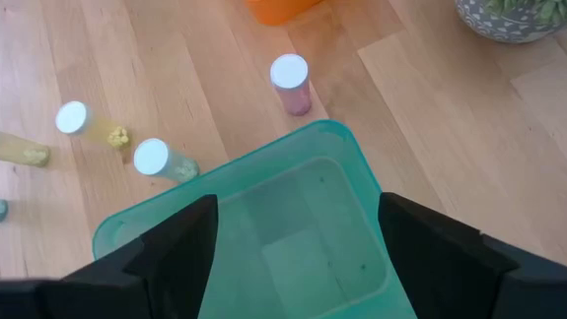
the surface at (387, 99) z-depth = 272 mm.
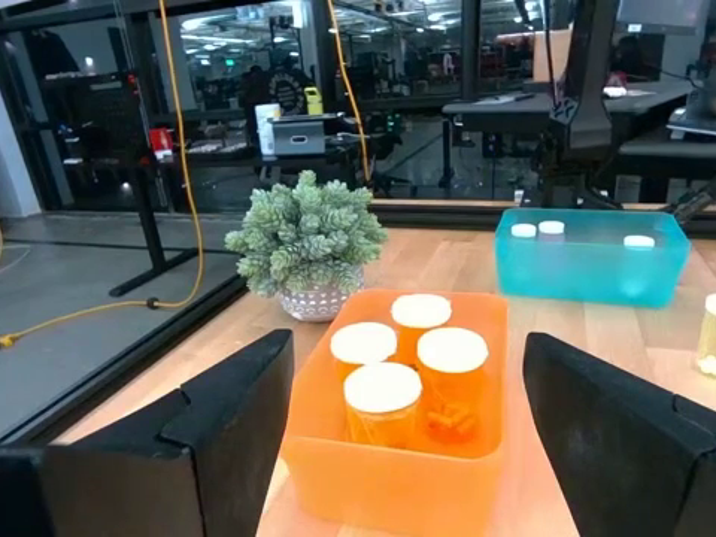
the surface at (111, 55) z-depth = 3535 mm.
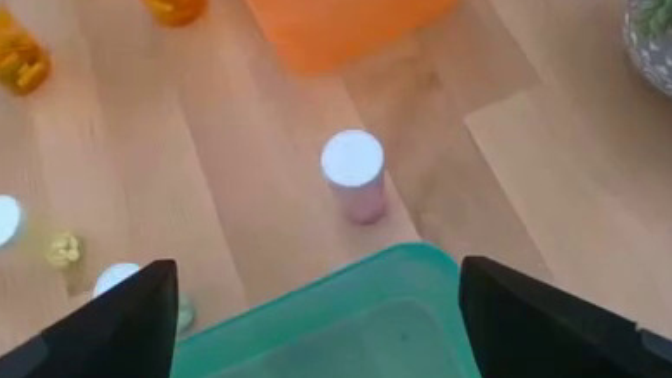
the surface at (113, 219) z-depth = 312 mm.
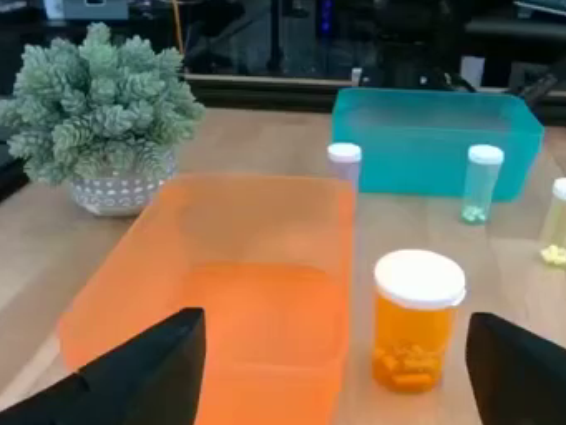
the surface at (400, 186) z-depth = 505 mm.
